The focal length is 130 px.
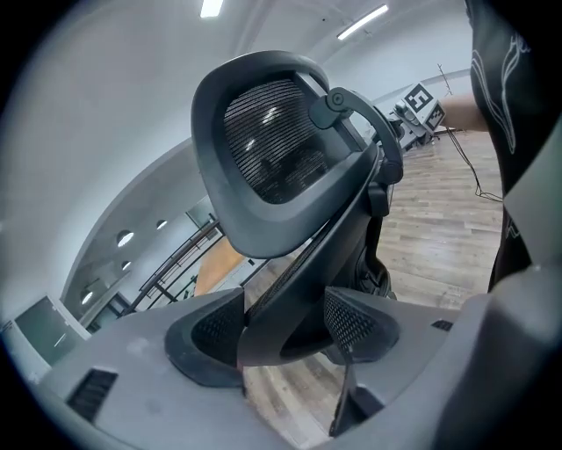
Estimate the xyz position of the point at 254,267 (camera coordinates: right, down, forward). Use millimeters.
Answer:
(-478, 738, 2149)

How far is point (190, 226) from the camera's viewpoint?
22.465ft

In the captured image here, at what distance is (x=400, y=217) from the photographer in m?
1.318

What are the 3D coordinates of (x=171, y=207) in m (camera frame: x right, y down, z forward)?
(-5.292, -0.773, 5.230)

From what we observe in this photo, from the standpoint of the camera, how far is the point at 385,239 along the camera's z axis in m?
1.242

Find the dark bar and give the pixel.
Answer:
[303,282]

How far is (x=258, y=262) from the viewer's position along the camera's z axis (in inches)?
85.86

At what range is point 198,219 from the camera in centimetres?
722.0

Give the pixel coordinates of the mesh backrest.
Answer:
(273, 150)

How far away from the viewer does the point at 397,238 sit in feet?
3.763

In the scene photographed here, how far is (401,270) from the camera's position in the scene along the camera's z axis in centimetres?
88.4

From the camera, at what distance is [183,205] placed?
581.1 centimetres
